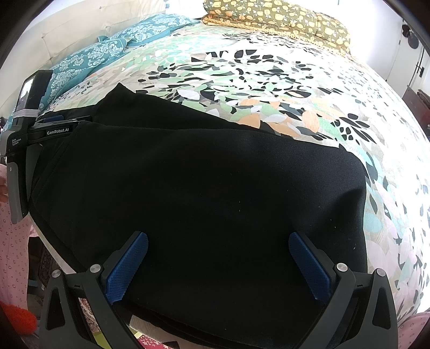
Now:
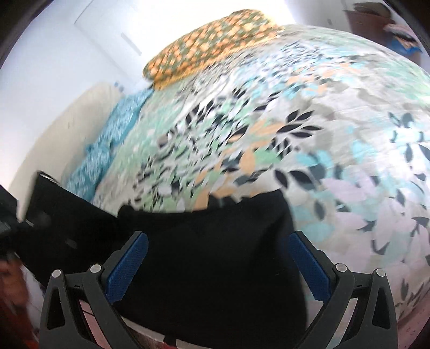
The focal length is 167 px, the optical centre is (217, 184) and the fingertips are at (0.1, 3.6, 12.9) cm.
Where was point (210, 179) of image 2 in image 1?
[263, 110]
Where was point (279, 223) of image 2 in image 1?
[357, 195]
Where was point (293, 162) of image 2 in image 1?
[355, 149]
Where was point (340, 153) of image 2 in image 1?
[387, 170]
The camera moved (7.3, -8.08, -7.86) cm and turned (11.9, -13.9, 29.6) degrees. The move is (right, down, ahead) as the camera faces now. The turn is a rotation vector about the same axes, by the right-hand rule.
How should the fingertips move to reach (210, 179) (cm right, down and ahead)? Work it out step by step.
Match in image 1: (263, 110)
Lens distortion: too large to triangulate
Depth ≈ 28.1 cm
Right of the camera = (x − centre x) × depth ÷ focal length = (210 − 217) × 28.1 ÷ 167 = -1.2 cm
Down from the camera = (y − centre y) × depth ÷ focal length = (179 − 184) × 28.1 ÷ 167 = -0.8 cm
From the fingertips = (right, down, depth) − fingertips = (-1.2, -0.8, 28.1) − (0.1, 3.6, 12.9) = (-1.3, -4.4, 15.2) cm
Is that point where the fingertips would close? no
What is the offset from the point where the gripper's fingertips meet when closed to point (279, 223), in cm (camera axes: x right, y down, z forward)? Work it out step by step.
Match in image 1: (357, 195)
Lens distortion: too large to triangulate
Depth ≈ 15.7 cm
Right of the camera ≈ 6.3 cm
Down from the camera ≈ 4.0 cm
From the fingertips = (right, down, depth) − fingertips = (6.3, 4.0, 15.7) − (0.1, 3.6, 12.9) = (6.2, 0.4, 2.8) cm
Is that point where the fingertips would close? no
